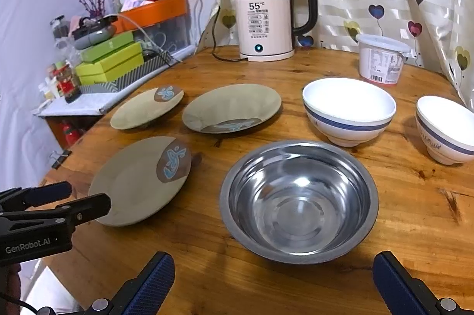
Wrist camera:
[request] From this view, does the steel bowl near (x=299, y=200) appear narrower than 7.1cm?
a) Yes
b) No
[reply] b
[request] Looking at this image, is the steel bowl near (x=299, y=200) placed to the right or the left of the large plate near (x=139, y=179)?
a) left
b) right
[reply] b
